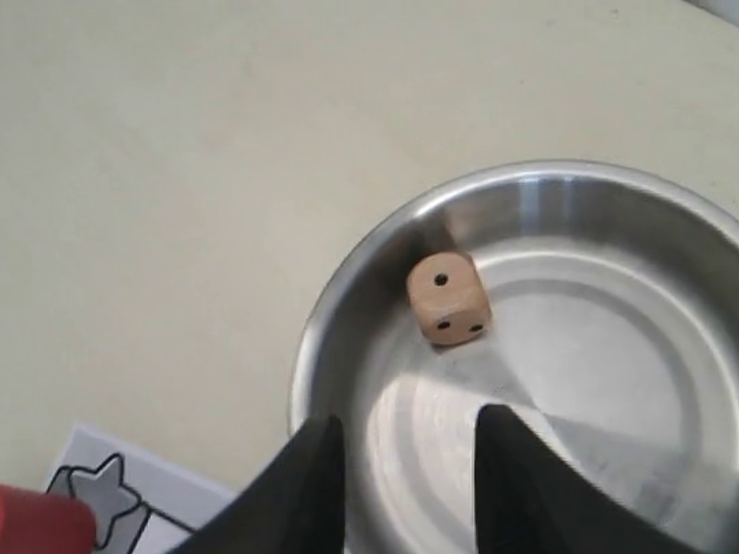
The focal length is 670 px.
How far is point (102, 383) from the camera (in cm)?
32.2
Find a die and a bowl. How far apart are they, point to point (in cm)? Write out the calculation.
Die: at (444, 287), depth ≈ 27.0 cm
Bowl: at (651, 328), depth ≈ 27.4 cm
Offset in the image plane ≈ 8.5 cm
Depth offset = 27.4 - 27.0 = 0.4 cm
Distance = √(offset in the image plane² + depth offset²) = √(8.5² + 0.4²) = 8.5 cm
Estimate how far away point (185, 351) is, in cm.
31.9
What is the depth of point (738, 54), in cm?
32.2
